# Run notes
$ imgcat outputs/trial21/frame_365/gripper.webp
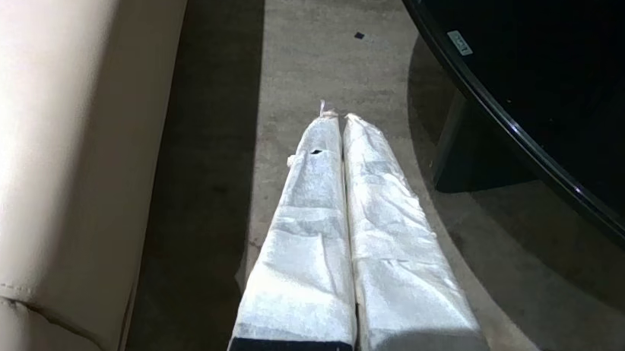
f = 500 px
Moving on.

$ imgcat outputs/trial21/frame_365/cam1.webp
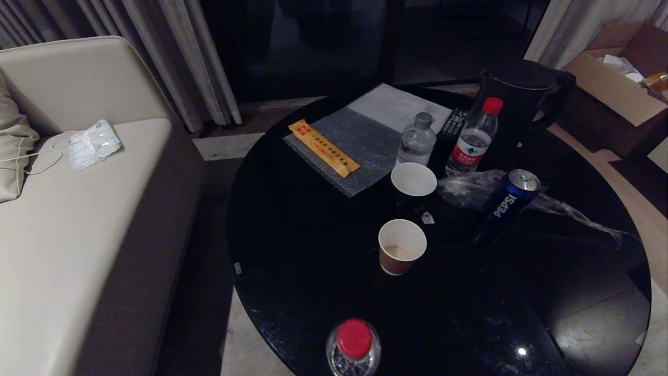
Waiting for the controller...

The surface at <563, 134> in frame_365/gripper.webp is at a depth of 358 millimetres.
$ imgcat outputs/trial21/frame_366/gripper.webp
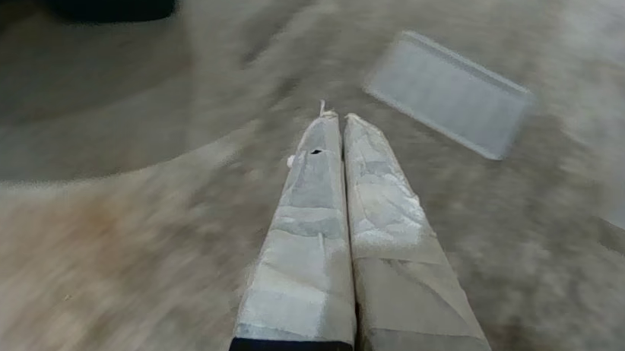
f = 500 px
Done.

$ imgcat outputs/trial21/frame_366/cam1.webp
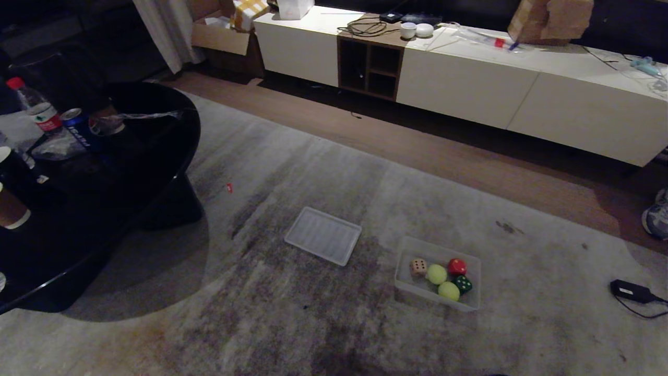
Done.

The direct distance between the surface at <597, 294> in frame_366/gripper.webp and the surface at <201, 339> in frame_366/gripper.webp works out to 587 millimetres.
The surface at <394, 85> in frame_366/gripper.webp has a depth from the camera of 906 millimetres.
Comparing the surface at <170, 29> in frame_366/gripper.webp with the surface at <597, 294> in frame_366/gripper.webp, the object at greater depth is the surface at <170, 29> in frame_366/gripper.webp.
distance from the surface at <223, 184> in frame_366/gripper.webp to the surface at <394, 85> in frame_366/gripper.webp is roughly 366 millimetres
